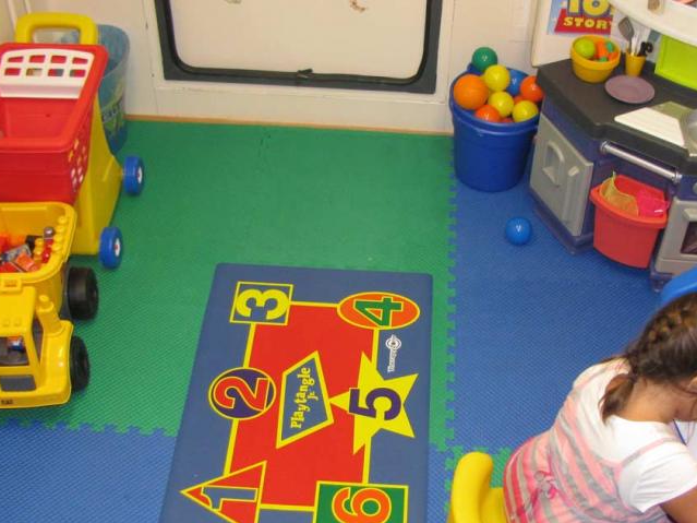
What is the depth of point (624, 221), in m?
3.27
